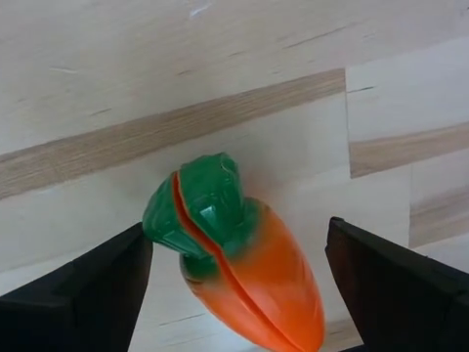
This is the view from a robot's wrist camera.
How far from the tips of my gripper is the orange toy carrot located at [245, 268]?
1.5 centimetres
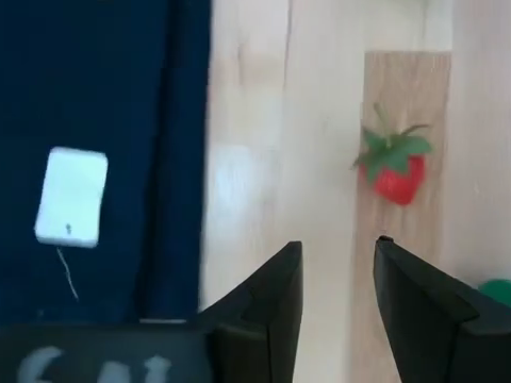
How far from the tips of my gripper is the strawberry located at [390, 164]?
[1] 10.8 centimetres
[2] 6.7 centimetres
[2] 6.7 centimetres
